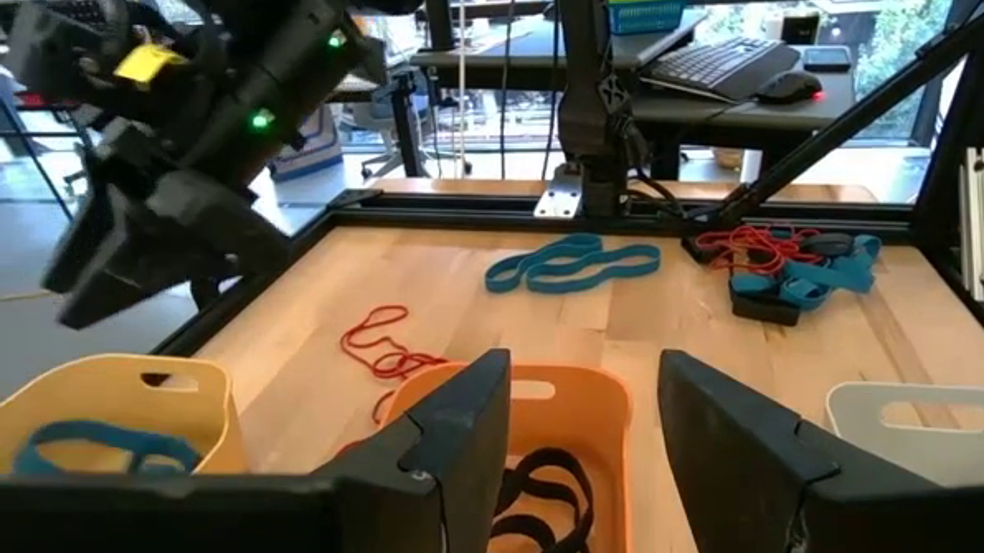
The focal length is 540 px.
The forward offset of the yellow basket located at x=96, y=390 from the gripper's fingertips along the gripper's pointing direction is 22.9 centimeters.
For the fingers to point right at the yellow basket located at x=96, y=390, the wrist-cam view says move down.
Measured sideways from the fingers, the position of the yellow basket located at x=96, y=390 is 32.0 centimeters to the left.
